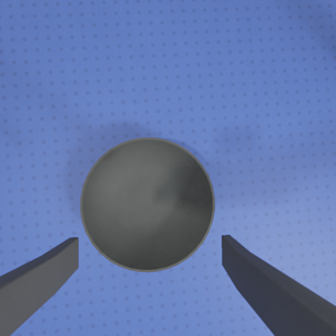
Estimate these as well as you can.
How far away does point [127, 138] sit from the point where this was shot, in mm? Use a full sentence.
In this image, the depth of point [127, 138] is roughly 250 mm.
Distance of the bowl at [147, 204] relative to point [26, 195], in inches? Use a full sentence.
The distance from point [26, 195] to the bowl at [147, 204] is 7.1 in.
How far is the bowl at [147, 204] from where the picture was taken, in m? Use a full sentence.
From the lens, the bowl at [147, 204] is about 0.245 m away.
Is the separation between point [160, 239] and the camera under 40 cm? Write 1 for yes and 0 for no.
1
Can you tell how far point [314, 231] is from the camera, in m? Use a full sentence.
Point [314, 231] lies at roughly 0.261 m from the camera.
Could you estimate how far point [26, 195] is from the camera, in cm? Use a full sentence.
From where the picture was taken, point [26, 195] is about 24.2 cm away.
